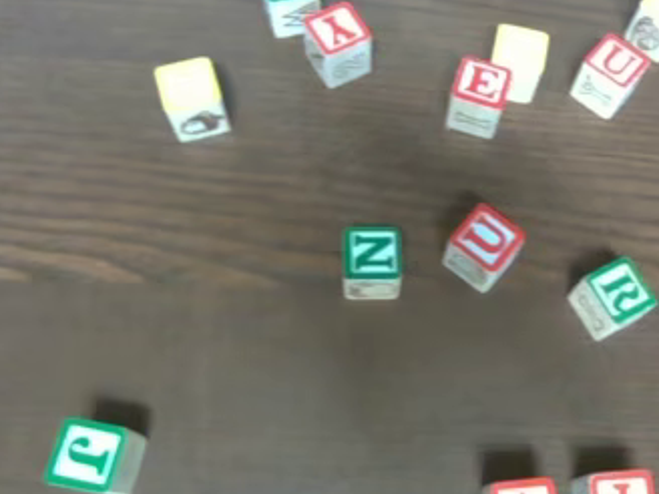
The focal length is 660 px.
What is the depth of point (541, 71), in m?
0.411
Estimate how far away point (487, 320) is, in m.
0.359
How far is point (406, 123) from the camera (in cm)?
39.2
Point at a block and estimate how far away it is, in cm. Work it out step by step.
Position in the image: (99, 452)
Endpoints: (55, 450), (140, 467)
Apparent size = sqrt((140 - 55)^2 + (467 - 450)^2) = 87 px
Real size ≈ 3.7 cm
Depth = focal length * real size / apparent size = 660 * 3.7 / 87 = 28.1 cm
